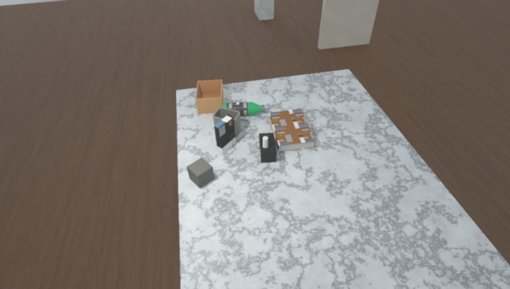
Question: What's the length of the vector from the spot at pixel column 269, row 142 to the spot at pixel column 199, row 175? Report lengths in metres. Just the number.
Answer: 0.272

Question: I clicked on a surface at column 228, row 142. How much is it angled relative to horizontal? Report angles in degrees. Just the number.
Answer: 90

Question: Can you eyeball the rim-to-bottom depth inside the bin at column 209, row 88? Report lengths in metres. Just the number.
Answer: 0.072

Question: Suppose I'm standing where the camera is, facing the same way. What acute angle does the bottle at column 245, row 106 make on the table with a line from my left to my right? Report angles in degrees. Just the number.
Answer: 2

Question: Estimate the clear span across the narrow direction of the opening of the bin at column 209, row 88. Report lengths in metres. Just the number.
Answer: 0.098

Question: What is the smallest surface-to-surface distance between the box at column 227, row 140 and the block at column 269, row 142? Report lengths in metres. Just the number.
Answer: 0.088

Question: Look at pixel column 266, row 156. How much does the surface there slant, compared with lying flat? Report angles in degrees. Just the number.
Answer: 90

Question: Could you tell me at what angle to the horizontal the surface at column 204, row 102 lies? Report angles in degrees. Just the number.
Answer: 90

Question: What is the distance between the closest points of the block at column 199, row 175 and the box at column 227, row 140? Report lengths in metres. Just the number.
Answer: 0.093

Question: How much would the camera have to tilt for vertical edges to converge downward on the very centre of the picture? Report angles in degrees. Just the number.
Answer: 47

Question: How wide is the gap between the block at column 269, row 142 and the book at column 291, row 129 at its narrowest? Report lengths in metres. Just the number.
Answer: 0.009

